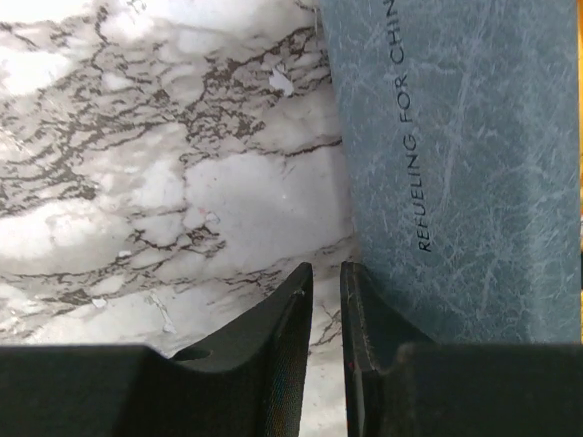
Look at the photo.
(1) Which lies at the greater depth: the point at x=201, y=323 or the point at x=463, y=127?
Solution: The point at x=201, y=323.
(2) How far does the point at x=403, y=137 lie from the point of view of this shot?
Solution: 0.105 m.
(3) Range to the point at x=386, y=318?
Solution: 0.093 m.
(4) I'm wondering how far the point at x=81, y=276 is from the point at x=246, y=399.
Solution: 0.106 m.
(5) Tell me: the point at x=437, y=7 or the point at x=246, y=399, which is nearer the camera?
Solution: The point at x=246, y=399.
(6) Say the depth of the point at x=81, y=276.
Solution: 0.143 m.
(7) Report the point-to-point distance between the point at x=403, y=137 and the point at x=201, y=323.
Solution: 0.097 m.
